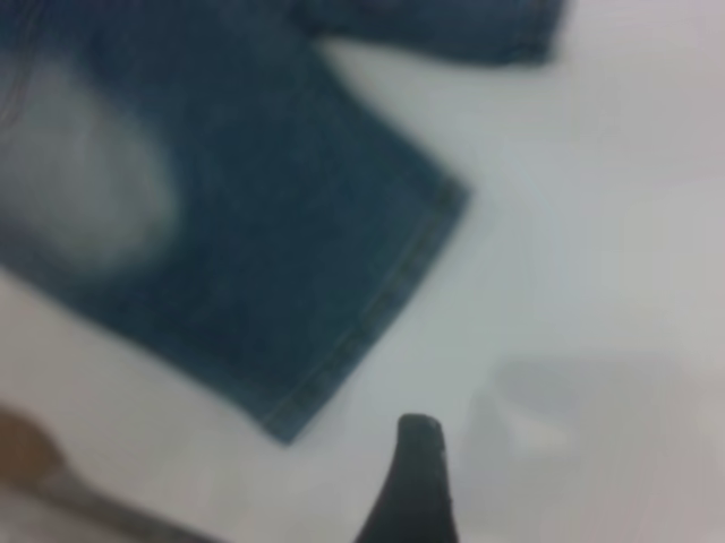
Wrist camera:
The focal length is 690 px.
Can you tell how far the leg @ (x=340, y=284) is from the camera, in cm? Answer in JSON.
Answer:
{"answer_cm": 36.5}
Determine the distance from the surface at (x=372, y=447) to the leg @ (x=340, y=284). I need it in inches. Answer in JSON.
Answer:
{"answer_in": 3.4}
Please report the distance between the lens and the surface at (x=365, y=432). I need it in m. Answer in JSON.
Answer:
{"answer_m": 0.356}
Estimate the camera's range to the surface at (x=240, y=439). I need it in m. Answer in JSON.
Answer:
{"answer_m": 0.364}
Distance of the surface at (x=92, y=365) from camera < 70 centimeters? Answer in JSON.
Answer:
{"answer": true}
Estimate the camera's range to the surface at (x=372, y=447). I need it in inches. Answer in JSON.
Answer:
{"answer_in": 14.0}
